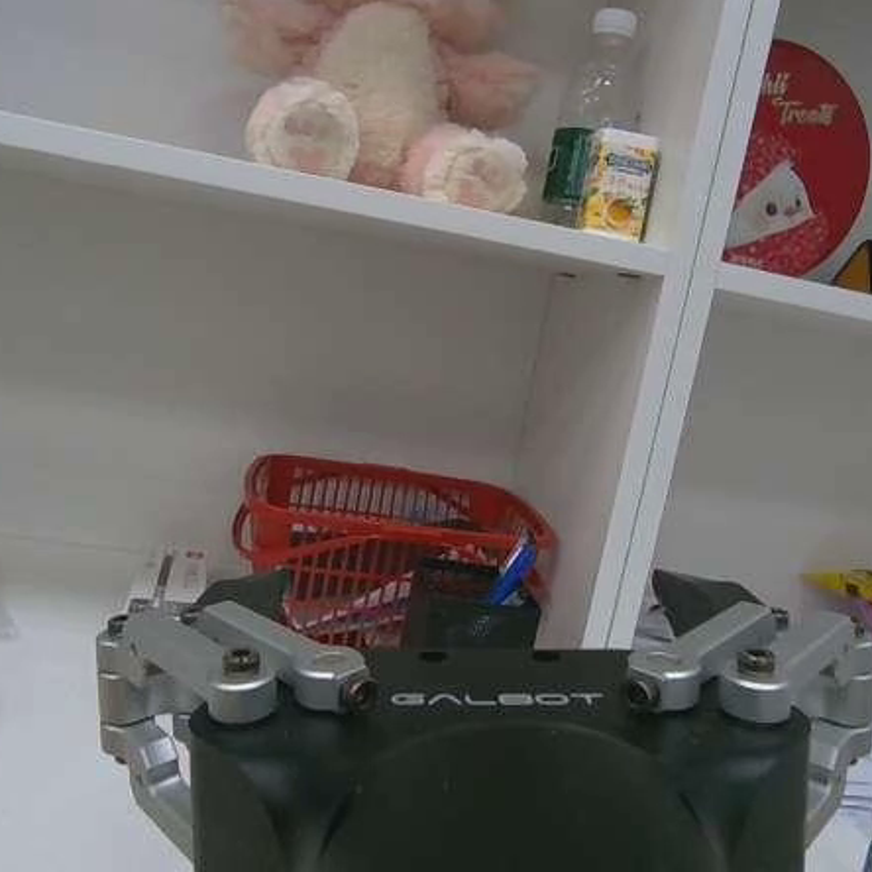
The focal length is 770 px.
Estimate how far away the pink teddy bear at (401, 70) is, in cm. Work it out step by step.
Actual size ~ 21.8 cm
Opposite edges: (258, 70), (537, 70)
Size in pixels = 537 - 258 = 279 px
Depth = focal length * actual size / size in pixels = 770 * 21.8 / 279 = 60.2 cm
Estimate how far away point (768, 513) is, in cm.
83.1
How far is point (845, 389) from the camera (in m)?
0.819
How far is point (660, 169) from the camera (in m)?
0.545
